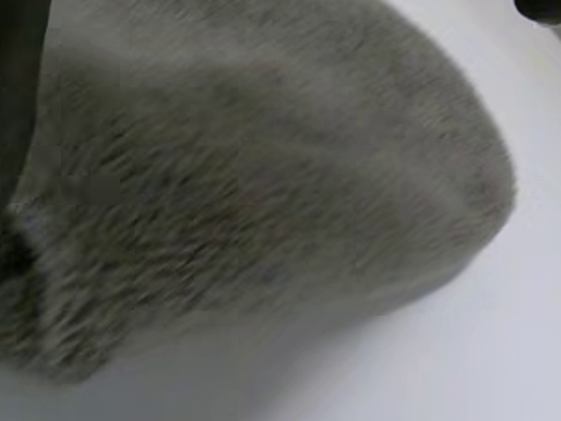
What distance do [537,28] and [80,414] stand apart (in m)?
0.567

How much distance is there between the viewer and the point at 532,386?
10.68 inches

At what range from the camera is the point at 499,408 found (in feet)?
0.826

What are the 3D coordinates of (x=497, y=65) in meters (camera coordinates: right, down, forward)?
(0.155, -0.103, 0.502)

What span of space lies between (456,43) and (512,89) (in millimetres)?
51

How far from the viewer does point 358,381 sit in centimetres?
22.2

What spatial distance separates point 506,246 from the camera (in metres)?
0.330

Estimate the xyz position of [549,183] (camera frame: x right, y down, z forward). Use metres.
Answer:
(0.159, -0.016, 0.417)

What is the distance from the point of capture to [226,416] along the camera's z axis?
0.190 metres

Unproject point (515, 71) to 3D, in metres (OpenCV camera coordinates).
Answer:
(0.173, -0.103, 0.518)

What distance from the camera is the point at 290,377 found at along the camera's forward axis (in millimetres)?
209

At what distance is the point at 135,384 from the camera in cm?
18.2

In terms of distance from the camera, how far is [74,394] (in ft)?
0.566

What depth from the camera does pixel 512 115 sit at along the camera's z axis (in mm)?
457
